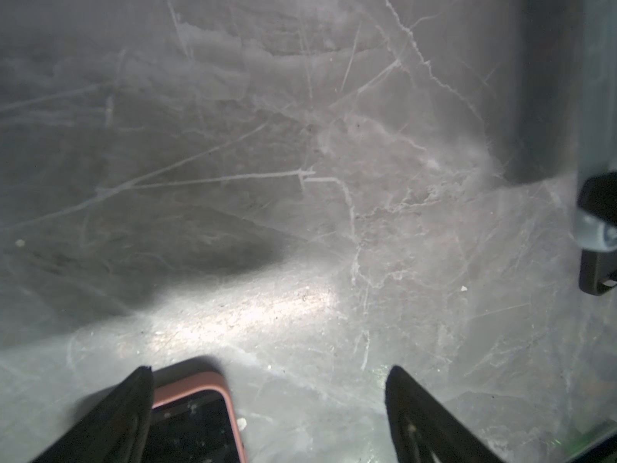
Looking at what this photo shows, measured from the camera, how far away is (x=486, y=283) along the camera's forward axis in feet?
0.705

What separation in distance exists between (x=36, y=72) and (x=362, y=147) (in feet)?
0.473

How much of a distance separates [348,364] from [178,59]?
0.181 meters

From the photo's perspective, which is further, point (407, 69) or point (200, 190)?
point (407, 69)

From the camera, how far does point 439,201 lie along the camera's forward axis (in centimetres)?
18.0

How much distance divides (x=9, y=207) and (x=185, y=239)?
0.066 metres

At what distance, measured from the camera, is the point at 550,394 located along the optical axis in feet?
0.950

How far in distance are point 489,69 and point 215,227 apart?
7.38 inches

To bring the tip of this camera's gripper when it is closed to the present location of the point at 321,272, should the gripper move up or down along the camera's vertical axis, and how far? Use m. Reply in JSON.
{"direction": "up", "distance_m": 0.030}

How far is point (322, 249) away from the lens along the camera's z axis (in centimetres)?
14.8

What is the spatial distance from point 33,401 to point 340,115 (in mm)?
192

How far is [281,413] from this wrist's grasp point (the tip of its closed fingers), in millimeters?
83

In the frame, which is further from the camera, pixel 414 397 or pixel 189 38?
pixel 189 38

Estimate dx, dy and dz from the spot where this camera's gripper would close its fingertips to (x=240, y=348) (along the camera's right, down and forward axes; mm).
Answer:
(-23, 8, 44)

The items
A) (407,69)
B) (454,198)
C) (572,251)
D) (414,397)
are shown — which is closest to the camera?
(414,397)

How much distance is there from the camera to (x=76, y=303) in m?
0.098

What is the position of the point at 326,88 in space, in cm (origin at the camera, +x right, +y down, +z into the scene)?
(0.8, -6.7, 13.2)

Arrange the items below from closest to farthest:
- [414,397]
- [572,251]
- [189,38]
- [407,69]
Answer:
[414,397] → [189,38] → [407,69] → [572,251]

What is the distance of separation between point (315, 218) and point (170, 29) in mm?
102

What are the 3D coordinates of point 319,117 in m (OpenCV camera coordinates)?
(0.004, -0.054, 0.133)

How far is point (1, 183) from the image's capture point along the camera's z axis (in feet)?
0.266

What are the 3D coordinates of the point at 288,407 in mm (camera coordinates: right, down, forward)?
(-13, 102, 157)

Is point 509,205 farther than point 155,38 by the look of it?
Yes

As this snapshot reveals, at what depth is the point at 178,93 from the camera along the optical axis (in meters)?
0.103

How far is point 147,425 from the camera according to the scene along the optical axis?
0.065 meters

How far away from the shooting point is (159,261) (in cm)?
11.1

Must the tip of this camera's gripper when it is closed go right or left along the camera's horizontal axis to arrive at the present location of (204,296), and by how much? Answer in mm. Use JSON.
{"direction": "left", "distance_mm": 38}
